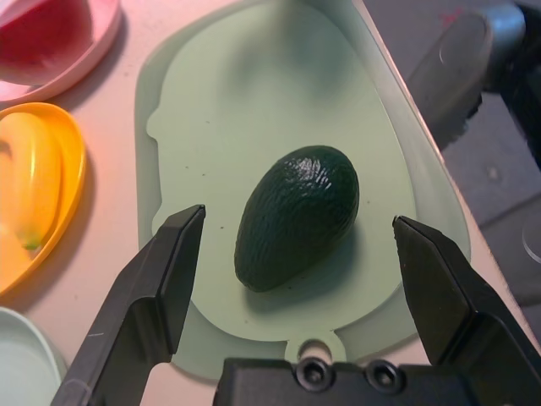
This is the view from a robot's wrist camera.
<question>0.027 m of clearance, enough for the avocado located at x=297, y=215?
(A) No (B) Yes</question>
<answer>A</answer>
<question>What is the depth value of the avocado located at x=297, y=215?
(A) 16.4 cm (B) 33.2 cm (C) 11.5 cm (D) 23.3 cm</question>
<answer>A</answer>
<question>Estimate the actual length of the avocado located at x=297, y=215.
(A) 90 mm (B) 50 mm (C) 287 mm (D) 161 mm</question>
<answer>A</answer>
